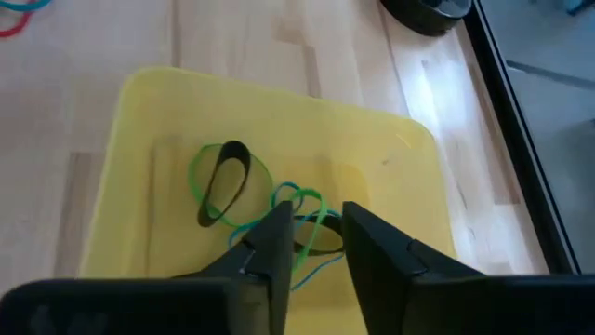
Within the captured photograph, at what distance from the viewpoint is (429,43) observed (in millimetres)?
348

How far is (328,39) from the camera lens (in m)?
0.288

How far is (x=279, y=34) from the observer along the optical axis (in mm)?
267

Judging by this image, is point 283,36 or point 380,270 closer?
point 380,270

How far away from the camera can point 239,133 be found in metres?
0.204

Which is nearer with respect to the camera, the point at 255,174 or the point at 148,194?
the point at 148,194

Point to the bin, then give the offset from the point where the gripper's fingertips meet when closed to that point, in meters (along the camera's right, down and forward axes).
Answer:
(372, 158), offset (0.049, -0.025, 0.126)

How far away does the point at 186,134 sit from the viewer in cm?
20.1

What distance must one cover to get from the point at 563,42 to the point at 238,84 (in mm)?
2949

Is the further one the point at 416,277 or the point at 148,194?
the point at 148,194

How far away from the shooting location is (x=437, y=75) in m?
0.332

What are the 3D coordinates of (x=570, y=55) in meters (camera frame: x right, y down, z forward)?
(1.960, -0.793, 2.144)

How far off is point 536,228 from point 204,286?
1.237ft

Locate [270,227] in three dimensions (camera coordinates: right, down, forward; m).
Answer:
(-0.007, 0.017, 0.083)

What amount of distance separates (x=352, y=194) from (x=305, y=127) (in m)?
0.074

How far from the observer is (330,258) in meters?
0.215

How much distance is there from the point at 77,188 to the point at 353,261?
0.539ft

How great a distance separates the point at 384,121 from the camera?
0.194 meters
